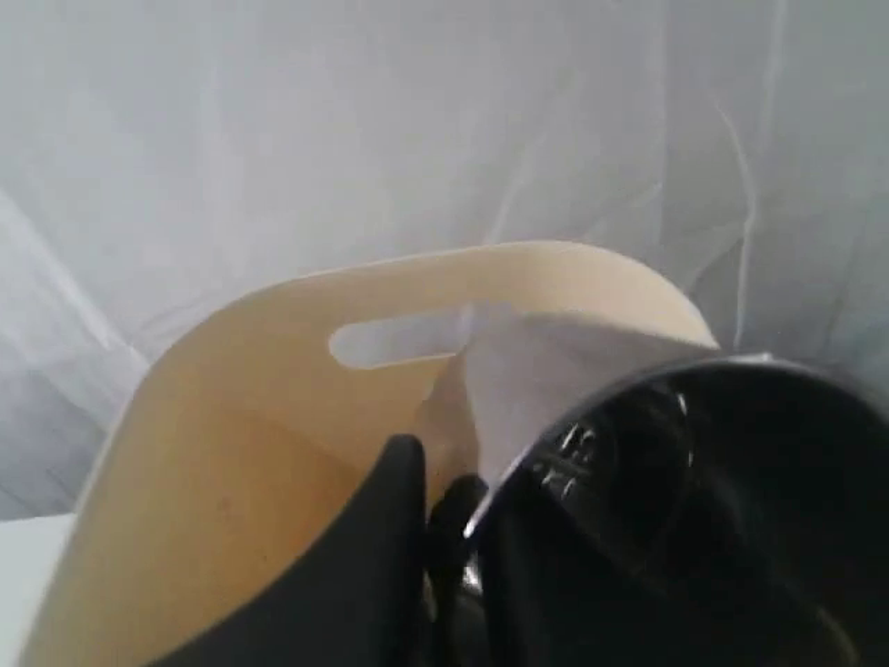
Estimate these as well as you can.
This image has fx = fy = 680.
Lining my fingers up with the circle bin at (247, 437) takes a sideways move of 0.078 meters left.
As far as I can tell, the circle bin is 0.268 meters from the camera.
